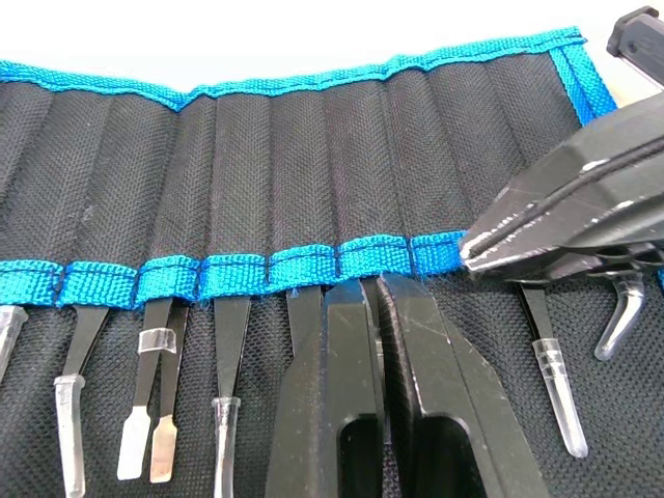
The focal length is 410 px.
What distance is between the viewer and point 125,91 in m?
0.148

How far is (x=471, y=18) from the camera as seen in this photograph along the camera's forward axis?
165 millimetres

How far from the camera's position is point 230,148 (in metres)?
0.133

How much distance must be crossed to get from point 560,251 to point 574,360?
28mm

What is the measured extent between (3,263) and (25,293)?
0.041ft

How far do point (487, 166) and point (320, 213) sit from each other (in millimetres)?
54

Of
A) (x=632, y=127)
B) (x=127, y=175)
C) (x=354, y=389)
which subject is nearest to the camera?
(x=354, y=389)

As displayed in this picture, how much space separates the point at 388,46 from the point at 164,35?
9.7 centimetres

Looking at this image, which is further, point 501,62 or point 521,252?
point 501,62

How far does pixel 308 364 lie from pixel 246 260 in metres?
0.050

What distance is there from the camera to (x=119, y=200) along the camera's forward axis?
0.121 m

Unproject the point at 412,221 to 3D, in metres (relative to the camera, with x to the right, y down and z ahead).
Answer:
(0.022, -0.007, 0.114)

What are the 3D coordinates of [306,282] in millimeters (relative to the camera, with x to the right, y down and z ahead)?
(-6, 9, 101)

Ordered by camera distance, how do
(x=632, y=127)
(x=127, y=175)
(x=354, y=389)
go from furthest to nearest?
(x=127, y=175) > (x=632, y=127) > (x=354, y=389)

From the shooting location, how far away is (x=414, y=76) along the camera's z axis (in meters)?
0.148

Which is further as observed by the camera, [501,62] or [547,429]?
[501,62]

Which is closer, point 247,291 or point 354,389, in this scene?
point 354,389

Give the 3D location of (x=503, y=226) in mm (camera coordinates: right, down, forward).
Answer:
(39, -5, 94)

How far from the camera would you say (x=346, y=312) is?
0.240ft

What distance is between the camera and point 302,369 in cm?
6.5

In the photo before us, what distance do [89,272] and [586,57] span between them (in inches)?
6.79

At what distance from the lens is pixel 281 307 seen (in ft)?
0.330

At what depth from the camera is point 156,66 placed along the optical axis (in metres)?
0.164
